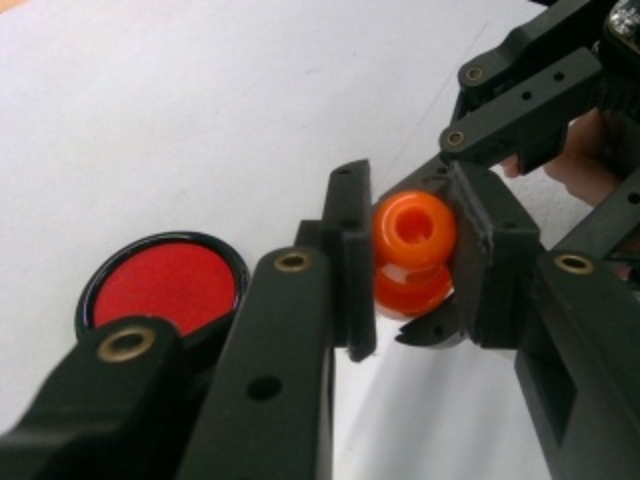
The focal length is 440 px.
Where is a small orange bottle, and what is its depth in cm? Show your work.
Pixel: (413, 219)
Edge pixels: (415, 192), (415, 316)
Size in the image = 316 - 192 = 124 px
Physical size ≈ 3.0 cm
Distance = focal length * physical size / size in the image = 440 * 3.0 / 124 = 10.6 cm
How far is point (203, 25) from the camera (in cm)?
31.6
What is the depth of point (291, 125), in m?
0.265
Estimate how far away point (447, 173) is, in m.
0.130
